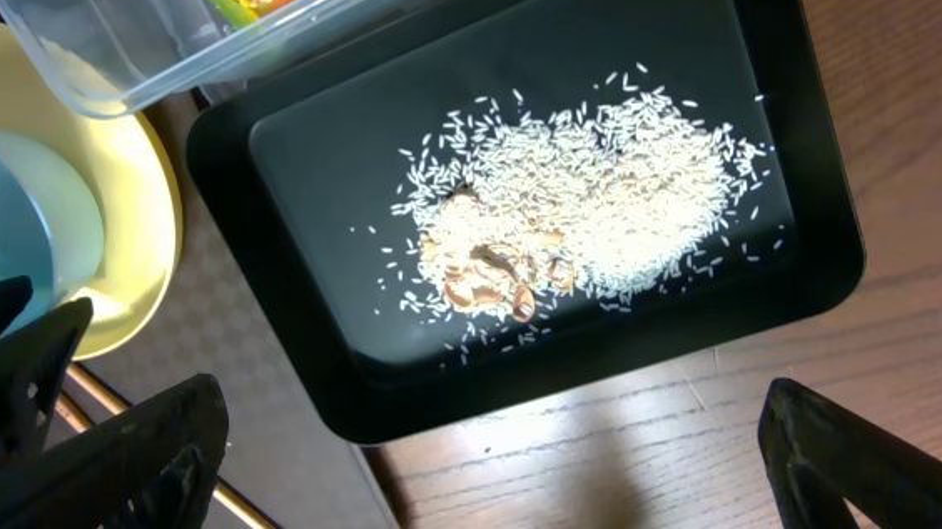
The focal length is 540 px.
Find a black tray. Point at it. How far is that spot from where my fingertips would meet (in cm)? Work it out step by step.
Where the fingertips would meet: at (485, 425), depth ≈ 9.5 cm
Black tray: at (318, 146), depth ≈ 28.1 cm
Forward = object depth - fingertip depth = 28.1 - 9.5 = 18.6 cm
Right of the fingertips ≈ -8.7 cm
Down from the fingertips ≈ -7.6 cm
Straight-line distance = sqrt(forward^2 + right^2 + down^2) = sqrt(18.6^2 + (-8.7)^2 + (-7.6)^2) = 21.9 cm
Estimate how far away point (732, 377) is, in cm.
29.6
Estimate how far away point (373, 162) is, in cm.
28.0
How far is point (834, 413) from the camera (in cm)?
7.8
